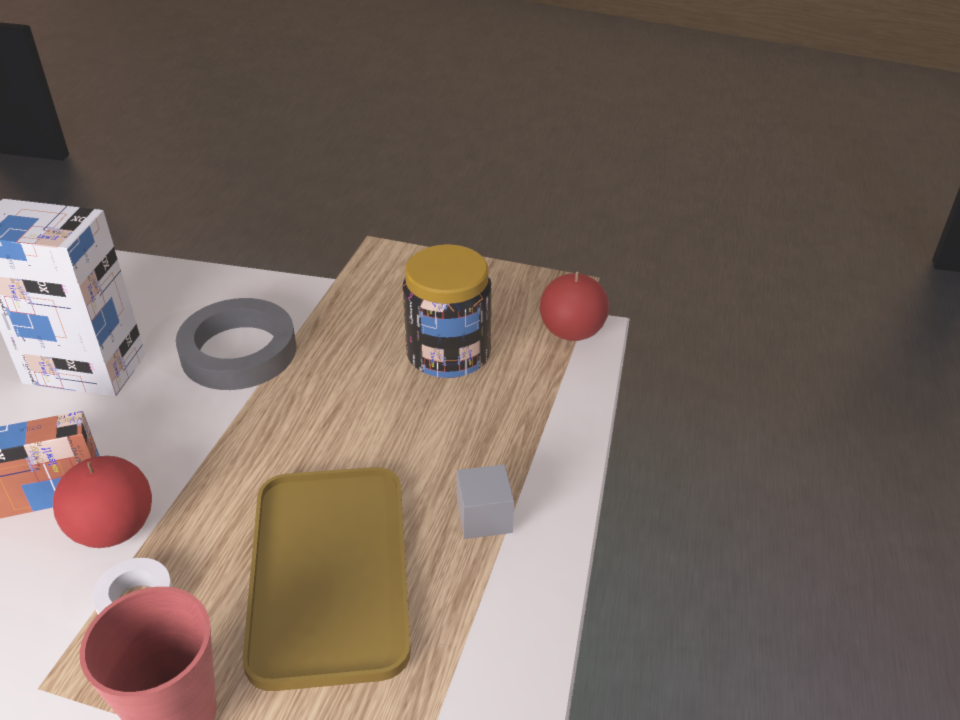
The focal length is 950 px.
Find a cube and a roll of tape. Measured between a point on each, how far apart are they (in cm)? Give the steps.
Cube: at (485, 501), depth ~ 72.4 cm
Roll of tape: at (239, 367), depth ~ 86.3 cm
Offset across the image ~ 24.4 cm
Depth offset = 86.3 - 72.4 = 13.9 cm
Distance = sqrt(offset across the image**2 + depth offset**2) = sqrt(24.4**2 + 13.9**2) = 28.1 cm
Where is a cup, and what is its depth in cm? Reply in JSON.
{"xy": [152, 656], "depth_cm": 63.0}
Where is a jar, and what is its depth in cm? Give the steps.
Location: (447, 311)
Edge pixels: (447, 245), (447, 377)
Apparent span = 377 - 245 = 132 px
Physical span ~ 12.1 cm
Distance from the camera = focal length * physical span / apparent span = 950 * 12.1 / 132 = 87.1 cm
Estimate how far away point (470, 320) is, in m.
0.845
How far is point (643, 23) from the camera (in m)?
3.387
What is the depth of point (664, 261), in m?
2.263
